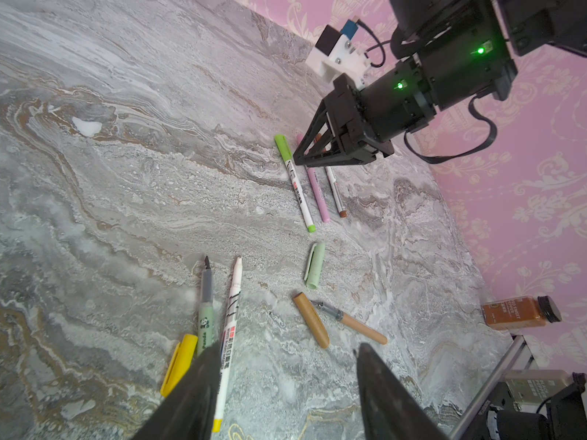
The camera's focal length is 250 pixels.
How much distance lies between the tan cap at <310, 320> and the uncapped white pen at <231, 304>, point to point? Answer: Looks like 8.9 centimetres.
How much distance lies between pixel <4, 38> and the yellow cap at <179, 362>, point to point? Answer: Looks like 29.7 centimetres.
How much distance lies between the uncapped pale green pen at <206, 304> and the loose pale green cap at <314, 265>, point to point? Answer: Looks like 13.4 centimetres.
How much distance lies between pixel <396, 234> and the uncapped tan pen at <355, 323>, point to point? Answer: Looks like 20.8 centimetres.
